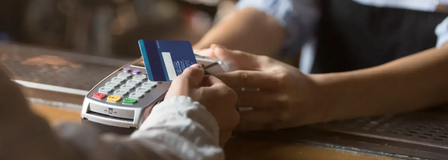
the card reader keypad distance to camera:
622 millimetres
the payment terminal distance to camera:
598 millimetres
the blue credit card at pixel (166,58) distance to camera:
652 millimetres
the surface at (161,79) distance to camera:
626 millimetres
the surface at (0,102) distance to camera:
425 millimetres
